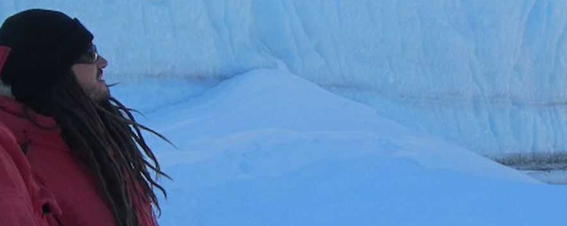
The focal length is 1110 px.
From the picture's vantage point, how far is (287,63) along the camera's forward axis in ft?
27.6

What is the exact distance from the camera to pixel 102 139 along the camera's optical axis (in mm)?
1705

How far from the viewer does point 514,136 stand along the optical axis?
9.69 meters

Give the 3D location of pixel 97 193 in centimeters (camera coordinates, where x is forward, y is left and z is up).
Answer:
(168, 28, -12)

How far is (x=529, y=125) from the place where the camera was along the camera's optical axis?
32.2 ft

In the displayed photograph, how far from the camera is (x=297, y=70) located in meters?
8.42

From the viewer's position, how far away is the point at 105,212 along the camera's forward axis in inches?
65.2

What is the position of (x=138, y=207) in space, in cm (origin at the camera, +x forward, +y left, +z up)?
(174, 23, -15)

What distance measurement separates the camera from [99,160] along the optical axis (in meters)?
1.70

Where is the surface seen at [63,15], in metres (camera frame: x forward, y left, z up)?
(1.85, 0.37, 0.16)

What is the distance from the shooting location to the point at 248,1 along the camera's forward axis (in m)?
8.34

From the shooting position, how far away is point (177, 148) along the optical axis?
5649mm
